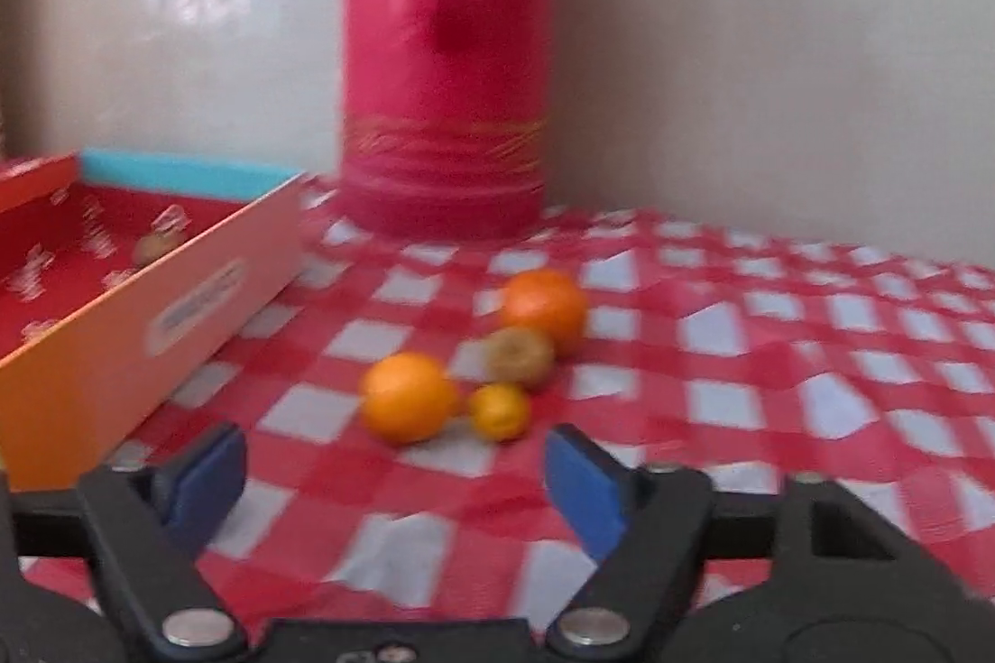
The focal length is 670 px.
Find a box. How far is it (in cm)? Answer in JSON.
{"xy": [81, 338], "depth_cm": 18.9}
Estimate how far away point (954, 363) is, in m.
0.27
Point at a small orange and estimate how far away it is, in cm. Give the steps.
Pixel: (497, 407)
Opposite edges: (469, 412), (530, 412)
Size in pixels = 530 - 469 = 61 px
Physical size ≈ 2.1 cm
Depth = focal length × physical size / size in pixels = 670 × 2.1 / 61 = 23.1 cm
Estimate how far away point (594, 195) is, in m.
0.52
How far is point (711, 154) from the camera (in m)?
0.48
